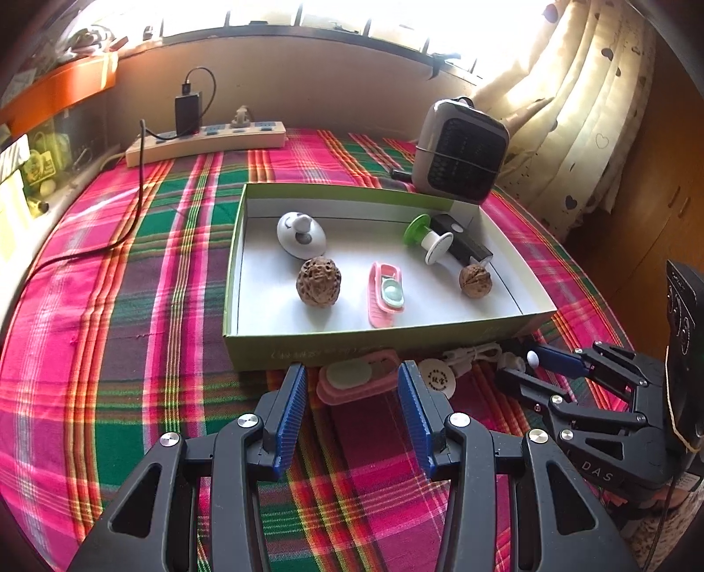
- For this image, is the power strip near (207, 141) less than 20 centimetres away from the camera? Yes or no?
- no
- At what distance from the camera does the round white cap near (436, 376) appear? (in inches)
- 5.5 inches
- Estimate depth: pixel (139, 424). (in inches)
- 3.9 inches
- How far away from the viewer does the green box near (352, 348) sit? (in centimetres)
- 13.4 centimetres
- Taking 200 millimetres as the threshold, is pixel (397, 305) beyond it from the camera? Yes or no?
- no
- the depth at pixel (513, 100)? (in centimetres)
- 41.0 centimetres
